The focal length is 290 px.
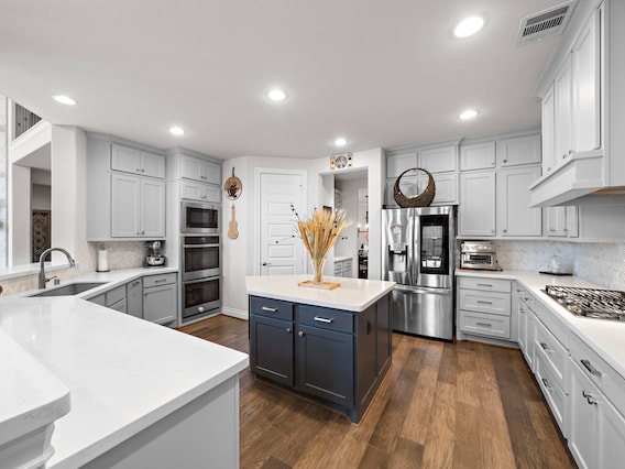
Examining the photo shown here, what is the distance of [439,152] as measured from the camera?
3.90 metres

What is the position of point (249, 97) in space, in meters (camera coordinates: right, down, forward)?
(-0.58, -1.24, 2.55)

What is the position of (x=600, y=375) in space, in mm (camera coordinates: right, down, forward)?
(1287, 636, 1355)

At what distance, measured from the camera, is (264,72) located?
2153mm

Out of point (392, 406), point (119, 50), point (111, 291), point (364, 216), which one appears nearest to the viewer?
point (119, 50)

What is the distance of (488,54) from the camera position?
2.03 meters

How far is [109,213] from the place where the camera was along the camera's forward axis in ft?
11.3

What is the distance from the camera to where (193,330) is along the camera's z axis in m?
3.84

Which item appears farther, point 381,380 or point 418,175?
point 418,175

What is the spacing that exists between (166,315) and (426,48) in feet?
13.2

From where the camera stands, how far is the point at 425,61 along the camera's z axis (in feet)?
6.81

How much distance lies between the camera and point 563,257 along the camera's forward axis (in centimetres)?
351

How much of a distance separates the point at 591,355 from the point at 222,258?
424cm

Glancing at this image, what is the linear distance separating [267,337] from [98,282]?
6.70 ft

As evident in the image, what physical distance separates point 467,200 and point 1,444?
167 inches

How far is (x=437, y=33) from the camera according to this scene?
70.9 inches

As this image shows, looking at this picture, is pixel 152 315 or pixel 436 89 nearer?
pixel 436 89

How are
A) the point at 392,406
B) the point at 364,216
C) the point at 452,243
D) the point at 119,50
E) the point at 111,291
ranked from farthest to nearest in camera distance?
1. the point at 364,216
2. the point at 452,243
3. the point at 111,291
4. the point at 392,406
5. the point at 119,50

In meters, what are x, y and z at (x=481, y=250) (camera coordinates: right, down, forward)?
(2.10, 0.20, 3.69)

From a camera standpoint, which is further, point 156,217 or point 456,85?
point 156,217

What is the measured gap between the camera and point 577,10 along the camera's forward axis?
1.66 meters

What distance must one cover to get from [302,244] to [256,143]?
65.8 inches

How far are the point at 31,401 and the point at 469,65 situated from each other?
2.77 meters
